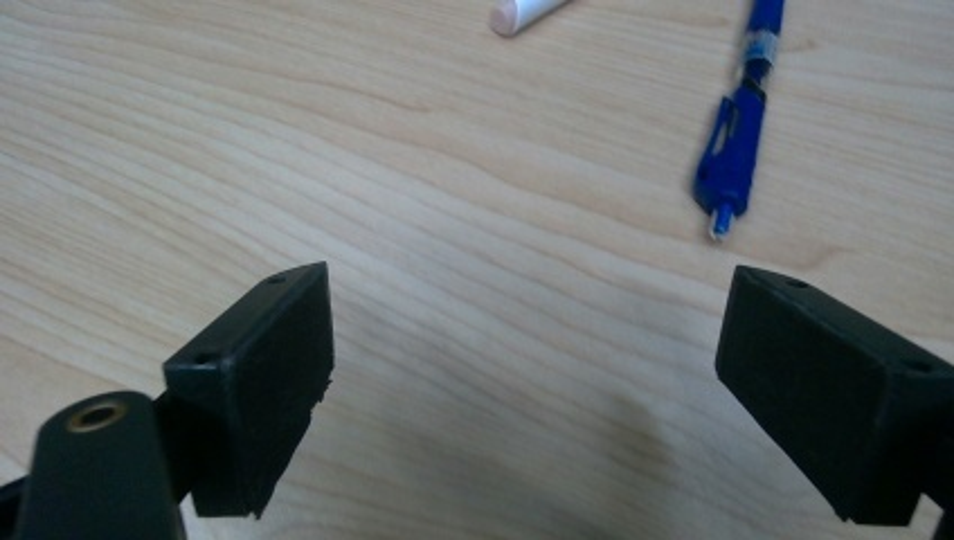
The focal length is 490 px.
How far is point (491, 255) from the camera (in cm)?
14.0
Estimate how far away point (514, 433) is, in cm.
11.5
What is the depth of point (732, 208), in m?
0.140
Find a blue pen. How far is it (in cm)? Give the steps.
Pixel: (739, 136)
Endpoints: (716, 113), (762, 122)
Size in the image = sqrt((762 - 716)^2 + (122 - 113)^2) = 47 px
True size: about 1.4 cm
Depth = focal length * true size / size in the image = 490 * 1.4 / 47 = 14.6 cm
